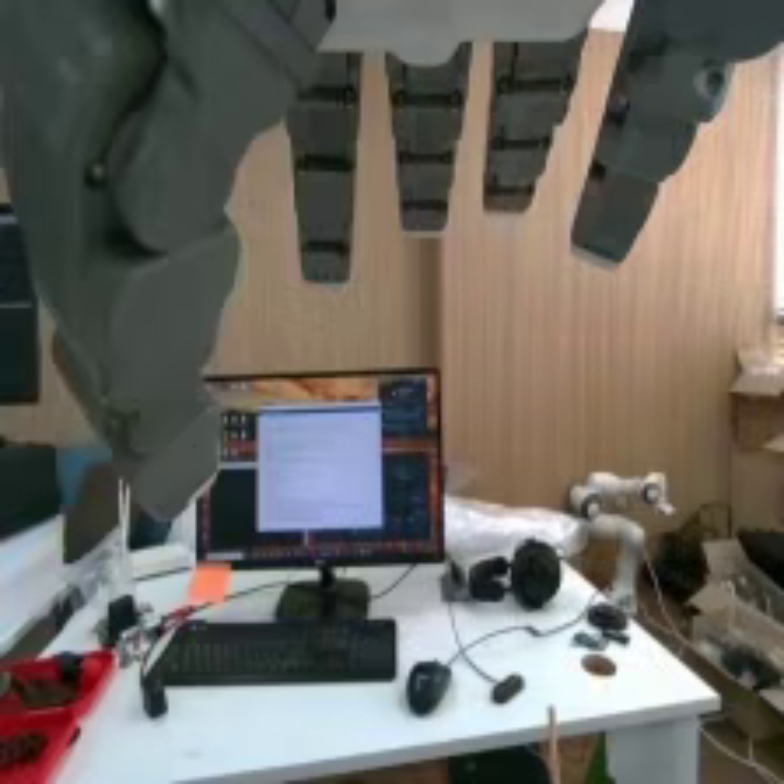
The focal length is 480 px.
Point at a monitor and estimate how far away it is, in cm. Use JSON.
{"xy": [323, 470], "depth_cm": 104.2}
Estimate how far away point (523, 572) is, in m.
1.030
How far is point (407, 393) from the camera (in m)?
1.056
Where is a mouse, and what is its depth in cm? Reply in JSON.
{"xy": [428, 680], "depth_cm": 76.0}
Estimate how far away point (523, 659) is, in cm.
86.5
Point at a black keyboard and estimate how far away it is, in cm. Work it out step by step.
Pixel: (285, 652)
Opposite edges: (166, 652), (393, 652)
Size in the image = 393 - 166 = 227 px
Real size ≈ 41.9 cm
Depth = focal length · real size / size in the image = 480 · 41.9 / 227 = 88.6 cm
